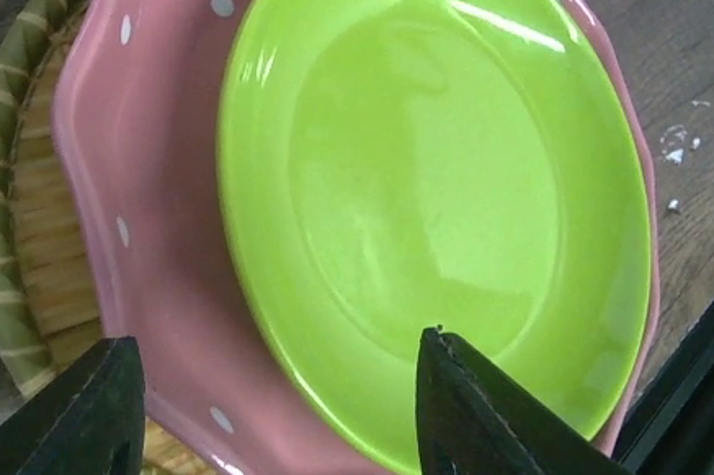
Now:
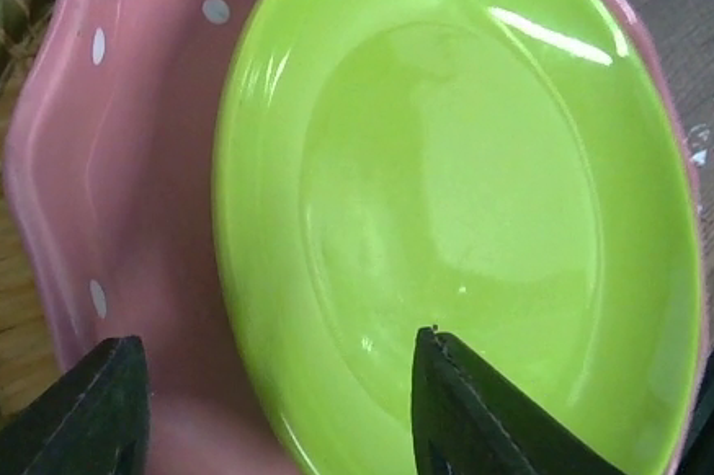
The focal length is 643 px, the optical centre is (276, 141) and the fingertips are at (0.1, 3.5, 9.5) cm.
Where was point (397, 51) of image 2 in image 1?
[374, 44]
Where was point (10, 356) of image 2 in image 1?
[48, 286]
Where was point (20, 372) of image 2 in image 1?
[55, 300]
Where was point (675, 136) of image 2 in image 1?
[630, 124]
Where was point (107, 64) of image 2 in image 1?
[132, 45]
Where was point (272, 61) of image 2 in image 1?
[267, 44]
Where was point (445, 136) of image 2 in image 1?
[419, 117]
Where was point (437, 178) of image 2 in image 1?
[411, 153]
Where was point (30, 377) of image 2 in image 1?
[63, 305]
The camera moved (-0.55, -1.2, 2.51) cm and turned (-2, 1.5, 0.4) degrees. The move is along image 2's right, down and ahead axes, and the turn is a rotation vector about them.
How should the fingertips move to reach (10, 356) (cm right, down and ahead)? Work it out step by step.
Same point in image 1: (48, 286)
Lens distortion: small
Corrected for the turn = (48, 286) rotated by (2, -1.5, -0.4) degrees = (32, 266)
Disparity in y = 266 - 356 = -90 px
Pixels from centre = 266 - 141 = 125 px
Depth = (focal length × move down - pixels from centre × move ahead) / disparity = (643 × (-1.2) - 125 × 2.51) / (-90) = (-771.6 - 313.75) / (-90) = -1085.35 / (-90) = 12.1 cm
Right of the camera = (x - centre x) × depth / focal length = (10 - 276) × 12.1 / 643 = -5.0 cm
Down from the camera = (y - centre y) × depth / focal length = (356 - 141) × 12.1 / 643 = 4.0 cm
Offset = (right, down, depth) - fingertips = (-5.0, 4.0, 12.1) - (0.1, 3.5, 9.5) = (-5.1, 0.5, 2.6) cm
Would closing now pinch that exact spot? no
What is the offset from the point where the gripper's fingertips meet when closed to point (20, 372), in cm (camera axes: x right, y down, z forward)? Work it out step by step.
Same point in image 1: (55, 300)
Lens distortion: small
Corrected for the turn = (55, 300) rotated by (2, -1.5, -0.4) degrees = (39, 279)
Disparity in y = 279 - 372 = -93 px
Pixels from centre = 279 - 141 = 138 px
Depth = (focal length × move down - pixels from centre × move ahead) / disparity = (643 × (-1.2) - 138 × 2.51) / (-93) = (-771.6 - 346.38) / (-93) = -1117.98 / (-93) = 12.0 cm
Right of the camera = (x - centre x) × depth / focal length = (20 - 276) × 12.0 / 643 = -4.8 cm
Down from the camera = (y - centre y) × depth / focal length = (372 - 141) × 12.0 / 643 = 4.3 cm
Offset = (right, down, depth) - fingertips = (-4.8, 4.3, 12.0) - (0.1, 3.5, 9.5) = (-4.9, 0.8, 2.5) cm
Would closing now pinch that exact spot? no
